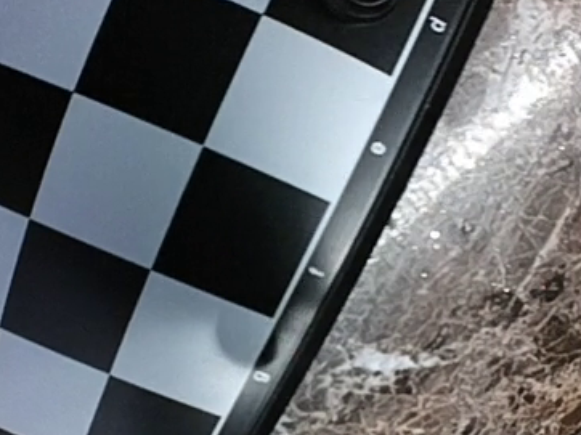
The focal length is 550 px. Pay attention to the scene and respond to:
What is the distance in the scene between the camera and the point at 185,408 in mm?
136

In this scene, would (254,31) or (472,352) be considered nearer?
(254,31)

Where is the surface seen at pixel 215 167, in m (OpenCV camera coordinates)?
(-0.016, -0.011, 0.121)

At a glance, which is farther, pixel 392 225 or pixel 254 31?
pixel 392 225

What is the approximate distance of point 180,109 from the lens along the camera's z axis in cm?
11.7

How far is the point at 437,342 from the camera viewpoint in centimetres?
15.8

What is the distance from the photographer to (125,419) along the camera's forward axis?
13.6 centimetres

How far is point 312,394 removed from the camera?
0.158 meters

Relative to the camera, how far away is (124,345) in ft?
0.426

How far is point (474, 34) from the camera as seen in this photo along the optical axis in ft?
0.394

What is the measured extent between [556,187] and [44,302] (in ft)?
0.471

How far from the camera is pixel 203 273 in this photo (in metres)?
0.127

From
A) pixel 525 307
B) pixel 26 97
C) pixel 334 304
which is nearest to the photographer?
pixel 26 97

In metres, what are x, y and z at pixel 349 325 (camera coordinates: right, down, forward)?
(0.017, 0.030, 0.153)

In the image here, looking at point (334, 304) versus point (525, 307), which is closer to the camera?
point (334, 304)

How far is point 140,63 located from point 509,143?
3.89 inches

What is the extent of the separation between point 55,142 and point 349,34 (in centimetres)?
6.9

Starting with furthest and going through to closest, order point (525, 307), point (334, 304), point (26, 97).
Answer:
point (525, 307) > point (334, 304) > point (26, 97)

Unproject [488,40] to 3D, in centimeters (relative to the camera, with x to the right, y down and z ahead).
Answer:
(5.3, -4.7, 13.6)

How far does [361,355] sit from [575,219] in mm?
77

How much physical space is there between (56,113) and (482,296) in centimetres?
12.5

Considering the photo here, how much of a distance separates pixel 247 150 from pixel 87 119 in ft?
0.119

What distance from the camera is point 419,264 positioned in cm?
15.0
